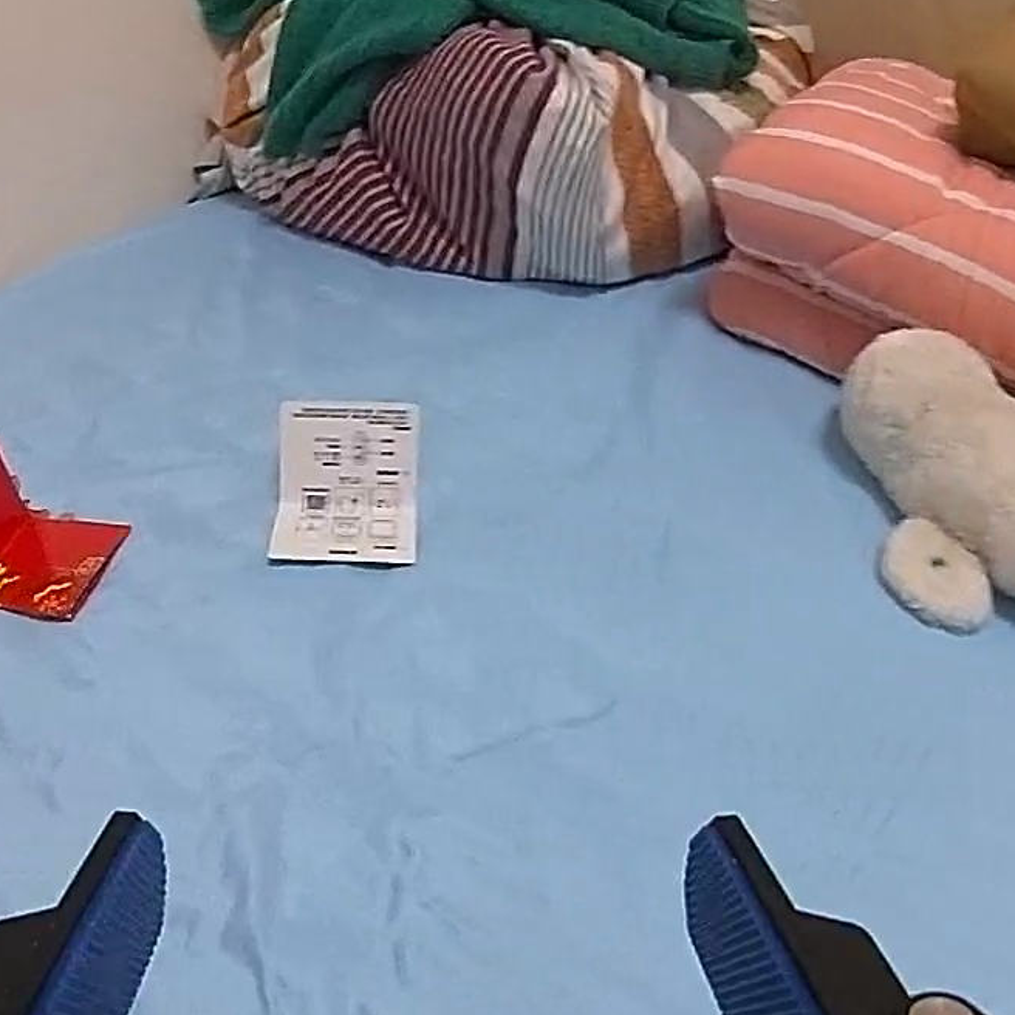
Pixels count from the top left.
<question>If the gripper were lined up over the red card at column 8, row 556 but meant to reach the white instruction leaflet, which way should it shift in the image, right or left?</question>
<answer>right</answer>
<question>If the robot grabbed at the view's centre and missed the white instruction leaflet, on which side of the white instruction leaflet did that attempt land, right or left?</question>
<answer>right</answer>
